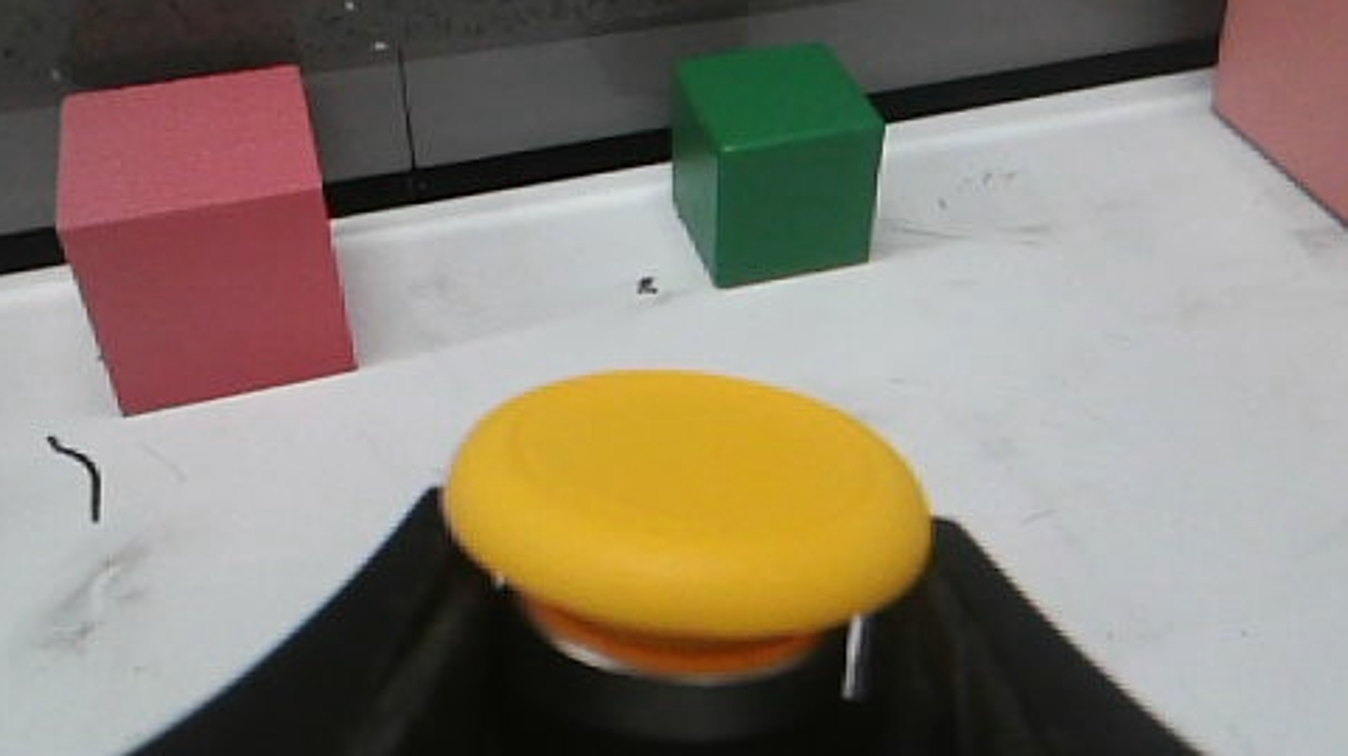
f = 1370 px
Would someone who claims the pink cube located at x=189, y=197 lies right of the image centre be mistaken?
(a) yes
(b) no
a

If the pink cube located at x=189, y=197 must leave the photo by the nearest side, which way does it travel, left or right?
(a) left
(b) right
a

